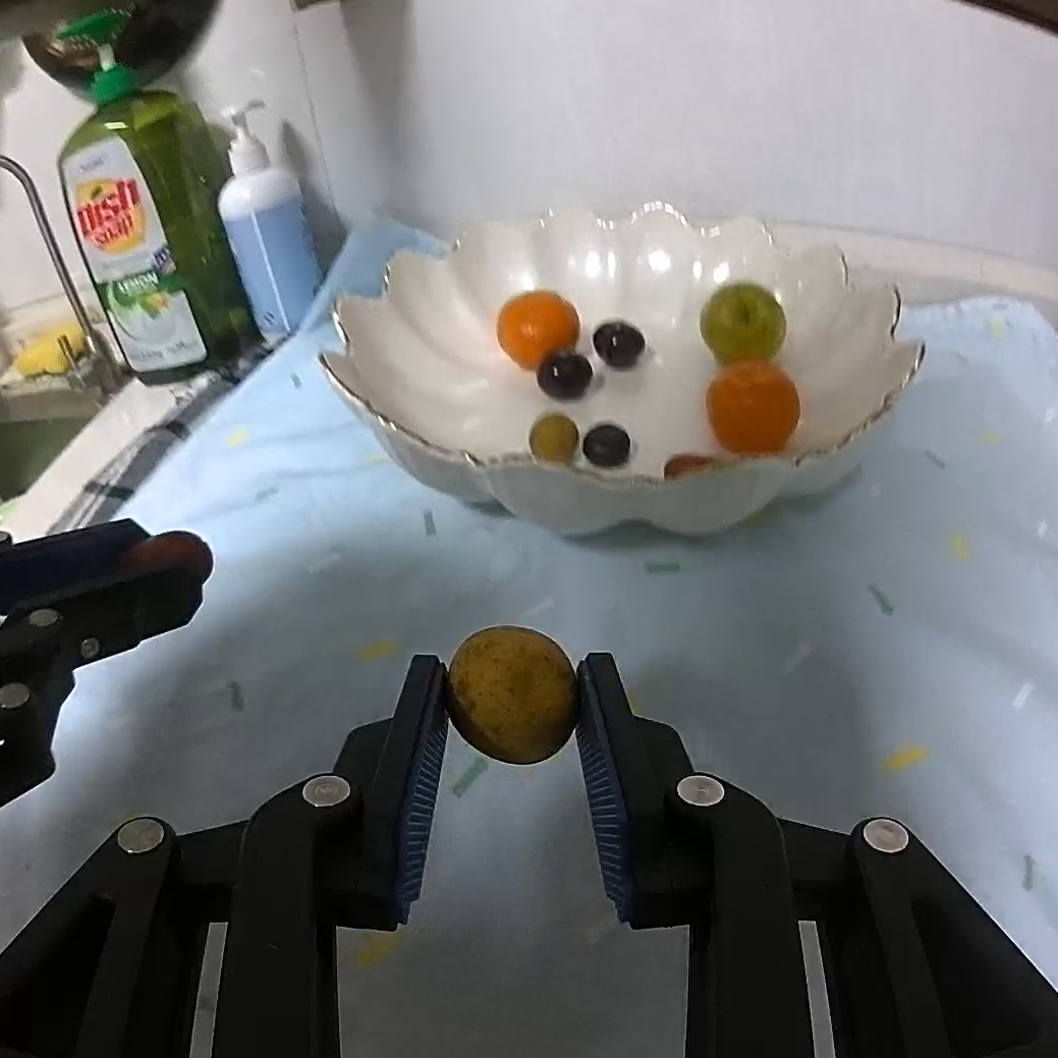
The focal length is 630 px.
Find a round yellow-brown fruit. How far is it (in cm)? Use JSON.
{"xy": [513, 709], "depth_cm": 10.8}
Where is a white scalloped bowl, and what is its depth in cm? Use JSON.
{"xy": [422, 352], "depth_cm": 34.0}
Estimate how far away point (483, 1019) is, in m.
0.126
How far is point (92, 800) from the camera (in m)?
0.178
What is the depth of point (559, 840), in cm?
16.6
